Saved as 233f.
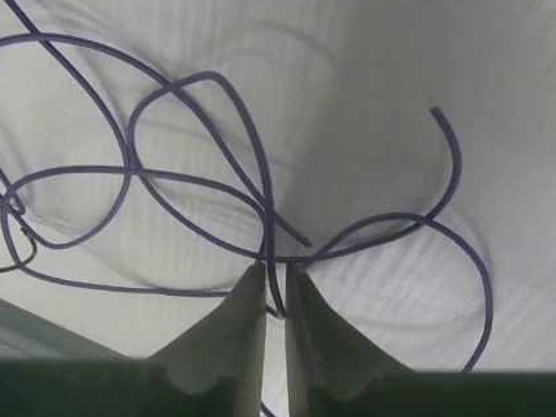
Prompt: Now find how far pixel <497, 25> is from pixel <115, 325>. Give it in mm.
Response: Approx. 169 mm

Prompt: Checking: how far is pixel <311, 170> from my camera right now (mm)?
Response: Approx. 132 mm

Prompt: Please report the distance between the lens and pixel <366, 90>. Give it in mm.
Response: Approx. 116 mm

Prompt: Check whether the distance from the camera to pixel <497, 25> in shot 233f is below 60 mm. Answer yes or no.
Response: No

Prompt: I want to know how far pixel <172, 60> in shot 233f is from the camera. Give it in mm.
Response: Approx. 127 mm

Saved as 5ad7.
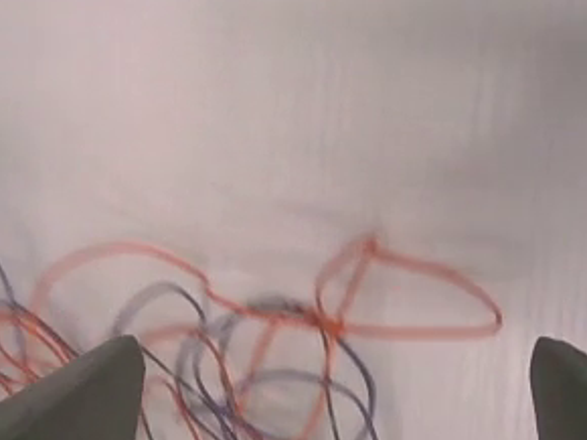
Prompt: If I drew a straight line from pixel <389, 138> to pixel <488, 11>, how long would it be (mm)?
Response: Approx. 57 mm

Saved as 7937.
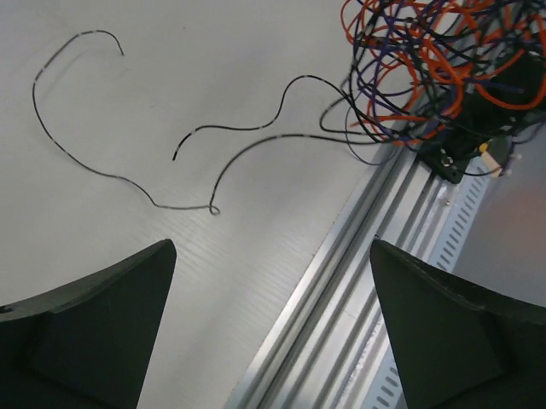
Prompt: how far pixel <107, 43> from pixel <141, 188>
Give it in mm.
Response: Approx. 150 mm

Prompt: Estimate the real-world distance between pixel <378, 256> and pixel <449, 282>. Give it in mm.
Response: Approx. 48 mm

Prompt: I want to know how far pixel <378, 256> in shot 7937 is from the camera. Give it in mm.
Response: Approx. 139 mm

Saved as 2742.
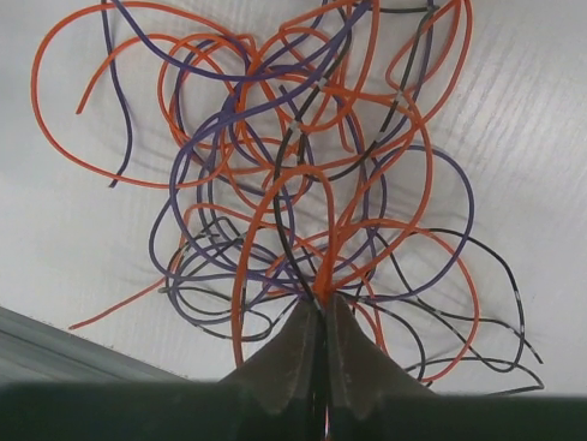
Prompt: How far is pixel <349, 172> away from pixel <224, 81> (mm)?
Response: Approx. 66 mm

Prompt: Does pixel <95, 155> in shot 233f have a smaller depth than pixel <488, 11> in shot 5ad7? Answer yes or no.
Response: Yes

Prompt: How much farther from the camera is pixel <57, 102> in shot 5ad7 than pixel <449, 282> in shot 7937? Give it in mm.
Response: 263 mm

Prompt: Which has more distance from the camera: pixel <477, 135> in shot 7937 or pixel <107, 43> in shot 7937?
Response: Pixel <477, 135> in shot 7937

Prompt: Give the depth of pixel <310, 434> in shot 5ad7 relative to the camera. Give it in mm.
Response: Approx. 331 mm

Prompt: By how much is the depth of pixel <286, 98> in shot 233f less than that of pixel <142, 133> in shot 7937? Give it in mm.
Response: 199 mm

